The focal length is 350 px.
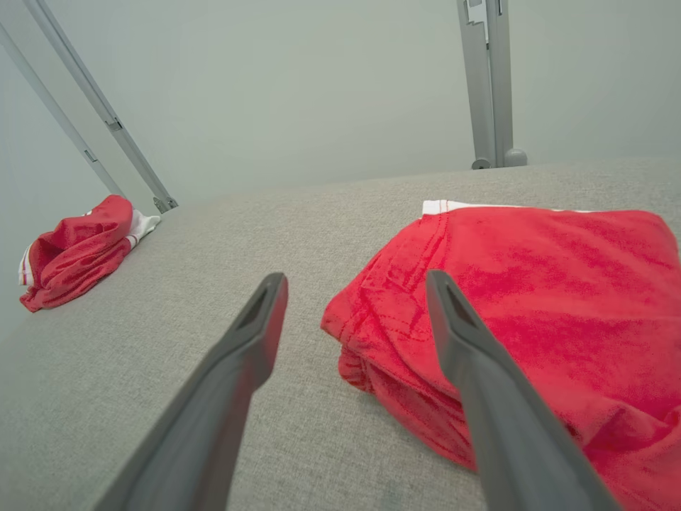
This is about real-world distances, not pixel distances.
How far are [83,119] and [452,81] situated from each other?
39.19 inches

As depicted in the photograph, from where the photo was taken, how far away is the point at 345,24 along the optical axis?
0.63 meters

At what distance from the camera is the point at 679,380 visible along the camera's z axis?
125 millimetres

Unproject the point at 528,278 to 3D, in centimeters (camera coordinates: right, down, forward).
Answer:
(9.6, 1.2, 17.6)

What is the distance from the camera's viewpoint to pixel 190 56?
0.80 m

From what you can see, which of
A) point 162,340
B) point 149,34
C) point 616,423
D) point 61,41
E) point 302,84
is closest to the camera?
point 616,423

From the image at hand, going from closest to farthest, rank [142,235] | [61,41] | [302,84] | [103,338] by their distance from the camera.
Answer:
1. [103,338]
2. [142,235]
3. [302,84]
4. [61,41]

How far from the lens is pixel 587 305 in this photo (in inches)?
6.13

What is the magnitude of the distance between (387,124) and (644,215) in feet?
1.96

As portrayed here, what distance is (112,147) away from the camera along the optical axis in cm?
104.7

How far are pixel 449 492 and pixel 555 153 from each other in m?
0.65

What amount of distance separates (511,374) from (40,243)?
0.60 m

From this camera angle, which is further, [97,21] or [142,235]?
[97,21]

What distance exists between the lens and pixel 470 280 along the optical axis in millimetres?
182

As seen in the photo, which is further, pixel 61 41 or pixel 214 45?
pixel 61 41

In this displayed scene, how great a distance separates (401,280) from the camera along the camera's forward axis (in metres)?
0.19

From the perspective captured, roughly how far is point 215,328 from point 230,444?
0.821 ft

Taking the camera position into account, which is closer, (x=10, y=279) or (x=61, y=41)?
(x=10, y=279)

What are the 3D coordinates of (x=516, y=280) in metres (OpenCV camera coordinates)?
(0.090, 0.013, 0.177)

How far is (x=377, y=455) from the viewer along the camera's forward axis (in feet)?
0.59

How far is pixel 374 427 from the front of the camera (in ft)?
0.62

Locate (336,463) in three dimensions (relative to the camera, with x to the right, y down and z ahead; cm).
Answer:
(-0.2, 11.0, 18.4)

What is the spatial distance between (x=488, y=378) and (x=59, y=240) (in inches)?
23.24
